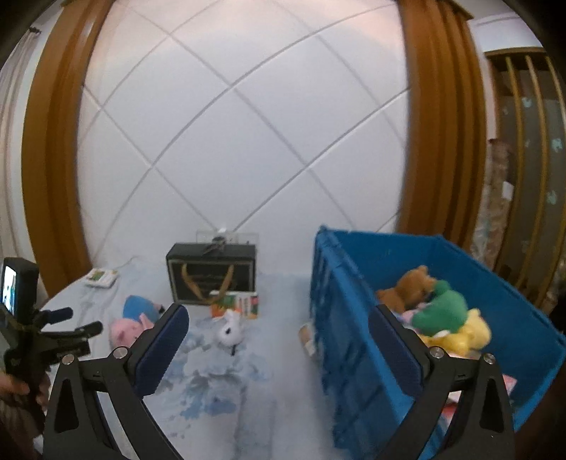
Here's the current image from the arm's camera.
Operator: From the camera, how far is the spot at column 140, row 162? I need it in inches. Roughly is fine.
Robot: approximately 27in
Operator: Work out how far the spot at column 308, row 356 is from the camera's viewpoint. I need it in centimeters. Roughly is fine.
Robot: approximately 51cm
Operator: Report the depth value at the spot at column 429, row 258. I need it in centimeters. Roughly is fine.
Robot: approximately 57cm
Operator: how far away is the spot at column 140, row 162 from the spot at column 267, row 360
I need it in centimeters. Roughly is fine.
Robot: approximately 82cm
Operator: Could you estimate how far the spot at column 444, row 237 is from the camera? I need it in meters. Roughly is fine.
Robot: approximately 0.78m
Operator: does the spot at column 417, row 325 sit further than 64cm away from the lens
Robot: no
